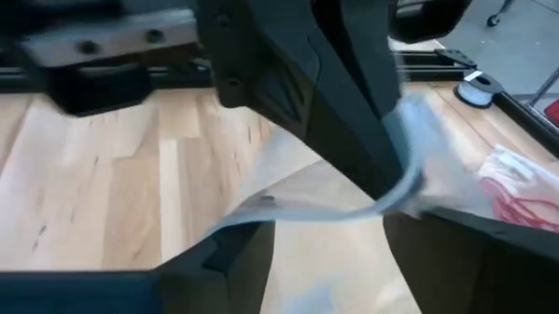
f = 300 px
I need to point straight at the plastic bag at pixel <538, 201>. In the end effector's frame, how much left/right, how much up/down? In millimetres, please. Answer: You'd move 279 mm to the right and 124 mm down.
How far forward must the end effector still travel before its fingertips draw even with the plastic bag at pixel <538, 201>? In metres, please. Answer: 0.228 m in the pointing direction.
